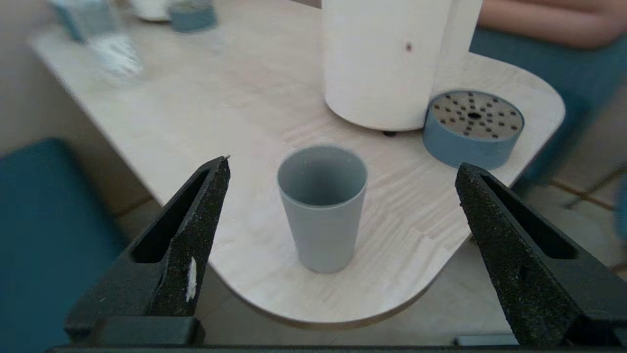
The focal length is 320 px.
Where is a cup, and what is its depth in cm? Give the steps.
Pixel: (323, 172)
Edge pixels: (305, 266), (328, 145)
Span in pixels = √((328 − 305)² + (266 − 145)²) = 123 px
Real span ≈ 12.9 cm
Distance from the camera = focal length × real span / span in pixels = 320 × 12.9 / 123 = 33.6 cm
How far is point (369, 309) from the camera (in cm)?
31.3
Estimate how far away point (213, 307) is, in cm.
103.9
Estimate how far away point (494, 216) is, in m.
0.101
